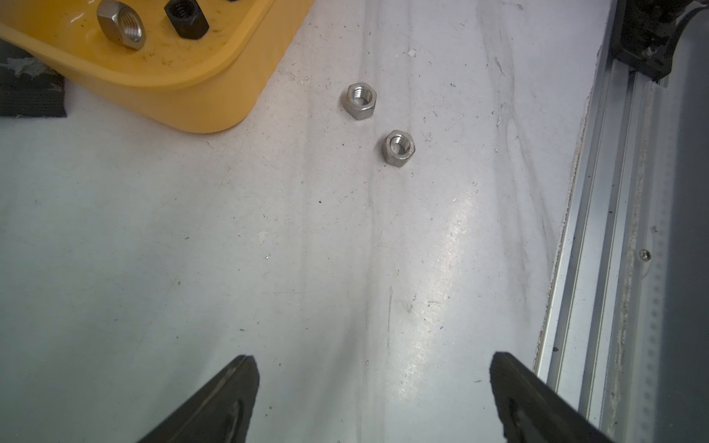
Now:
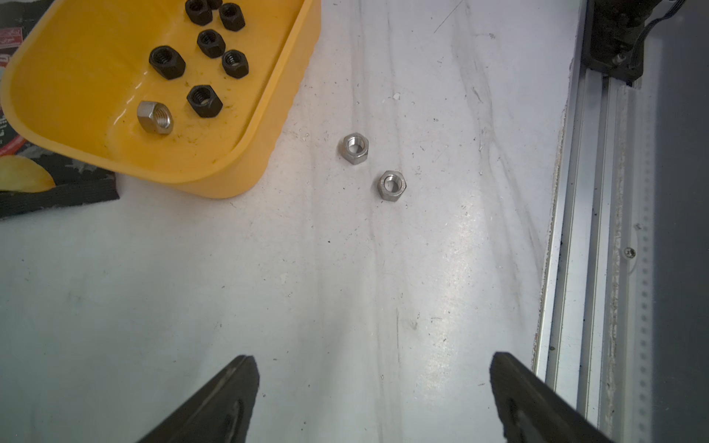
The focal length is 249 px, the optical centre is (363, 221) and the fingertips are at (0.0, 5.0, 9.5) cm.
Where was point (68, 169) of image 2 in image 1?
[3, 69]
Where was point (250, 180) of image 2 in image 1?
[233, 117]
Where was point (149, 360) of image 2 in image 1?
[83, 315]
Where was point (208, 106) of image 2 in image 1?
[190, 22]
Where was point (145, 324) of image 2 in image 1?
[83, 271]
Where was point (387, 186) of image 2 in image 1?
[393, 148]
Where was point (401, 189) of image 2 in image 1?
[409, 153]
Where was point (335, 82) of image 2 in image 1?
[344, 26]
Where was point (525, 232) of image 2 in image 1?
[538, 219]
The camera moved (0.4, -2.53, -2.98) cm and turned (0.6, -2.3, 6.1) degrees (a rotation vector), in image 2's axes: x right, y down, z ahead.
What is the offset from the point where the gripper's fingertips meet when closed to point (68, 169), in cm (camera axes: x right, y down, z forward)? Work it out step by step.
In image 1: (3, 69)
Lens distortion: small, but non-square pixels can throw off triangulation
Estimated depth: about 19.6 cm
Right of the camera: about -23.3 cm
Down from the camera: about -3.9 cm
From the fingertips = (right, down, depth) - fingertips = (-23.3, -3.9, 19.6) - (0.0, 5.0, 9.5) = (-23.3, -8.9, 10.1) cm
Would closing now pinch that exact spot? no
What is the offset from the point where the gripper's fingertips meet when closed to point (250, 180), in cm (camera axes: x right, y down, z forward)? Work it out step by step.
In image 1: (233, 117)
Lens distortion: small
With the camera's turn undone = (233, 117) rotated by (-0.6, 2.3, -6.1) degrees = (236, 136)
Disparity in y = 136 - 180 = -44 px
Pixels from centre = 136 - 221 = -85 px
Depth = (focal length * move down - pixels from centre * move ahead) / disparity = (249 * (-2.53) - (-85) * (-2.98)) / (-44) = (-629.97 - 253.3) / (-44) = -883.27 / (-44) = 20.1 cm
Right of the camera: about -9.1 cm
Down from the camera: about -3.1 cm
From the fingertips = (right, down, depth) - fingertips = (-9.1, -3.1, 20.1) - (0.0, 5.0, 9.5) = (-9.1, -8.1, 10.6) cm
Would closing now pinch that exact spot? no
